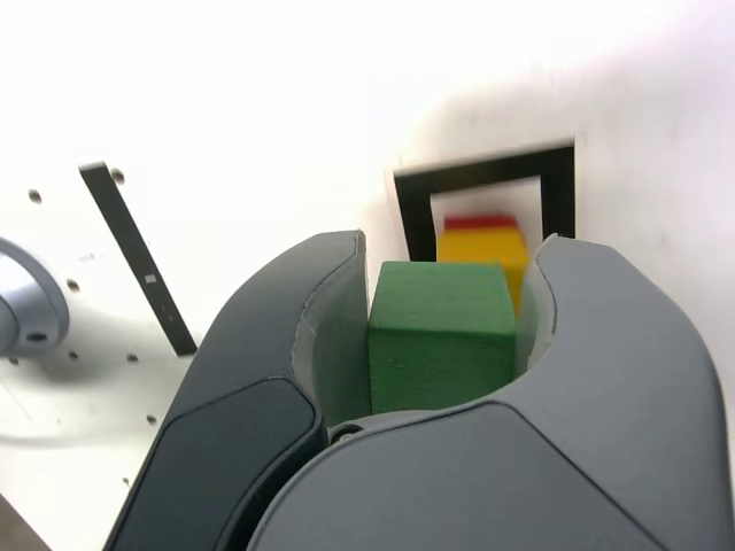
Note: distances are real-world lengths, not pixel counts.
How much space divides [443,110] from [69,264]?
10.73 inches

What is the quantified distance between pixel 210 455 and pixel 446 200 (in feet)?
0.714

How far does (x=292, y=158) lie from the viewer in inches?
10.13

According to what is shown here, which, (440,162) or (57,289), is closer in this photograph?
(440,162)

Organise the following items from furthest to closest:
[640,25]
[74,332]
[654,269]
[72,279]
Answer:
[74,332] → [72,279] → [654,269] → [640,25]

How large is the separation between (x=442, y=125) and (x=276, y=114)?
91mm

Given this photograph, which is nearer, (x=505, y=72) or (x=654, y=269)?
(x=505, y=72)

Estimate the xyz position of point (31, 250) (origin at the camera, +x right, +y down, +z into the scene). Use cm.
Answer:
(-23.2, -1.8, 31.0)

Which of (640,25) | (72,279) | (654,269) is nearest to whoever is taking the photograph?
(640,25)

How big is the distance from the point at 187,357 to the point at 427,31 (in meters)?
0.276

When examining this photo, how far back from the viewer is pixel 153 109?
0.829ft

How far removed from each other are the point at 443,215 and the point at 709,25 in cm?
14.9

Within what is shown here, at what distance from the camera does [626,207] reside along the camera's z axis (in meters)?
0.248

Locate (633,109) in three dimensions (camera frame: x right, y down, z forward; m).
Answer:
(0.136, -0.084, 0.224)

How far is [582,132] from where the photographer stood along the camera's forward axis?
0.762ft

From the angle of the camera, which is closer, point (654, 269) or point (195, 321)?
point (654, 269)

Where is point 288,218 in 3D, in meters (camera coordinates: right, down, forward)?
(-0.046, -0.035, 0.276)

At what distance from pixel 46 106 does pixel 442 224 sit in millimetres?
242

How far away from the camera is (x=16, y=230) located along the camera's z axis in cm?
30.4

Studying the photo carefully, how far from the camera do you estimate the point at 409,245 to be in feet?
0.901

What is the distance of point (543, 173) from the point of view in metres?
0.245

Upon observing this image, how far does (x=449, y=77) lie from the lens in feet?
0.745

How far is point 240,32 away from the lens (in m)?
0.228
